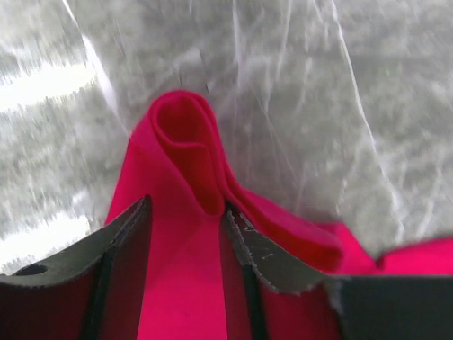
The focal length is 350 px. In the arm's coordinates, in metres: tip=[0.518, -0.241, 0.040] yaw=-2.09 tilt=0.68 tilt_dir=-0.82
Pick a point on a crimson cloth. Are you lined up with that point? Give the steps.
Crimson cloth: pixel (175, 163)
Going straight down, the gripper lands at: (180, 198)
Offset right in the picture ≈ -0.003 m
Offset up in the picture ≈ 0.017 m
Picture right, in the arm's axes = (cos(yaw), sin(yaw)) = (cos(-2.09), sin(-2.09)) = (-0.496, -0.868)
Picture up, in the arm's axes = (-sin(yaw), cos(yaw)) = (0.868, -0.496)
Move = offset right × picture right + offset up × picture up = -0.003 × (-0.496, -0.868) + 0.017 × (0.868, -0.496) = (0.016, -0.006) m
Goal = tip + move = (0.518, -0.241) + (0.016, -0.006) = (0.534, -0.247) m
Length of the move = √(0.016² + (-0.006)²) = 0.017 m
Lined up (within 0.02 m)? 0.017 < 0.02, so yes
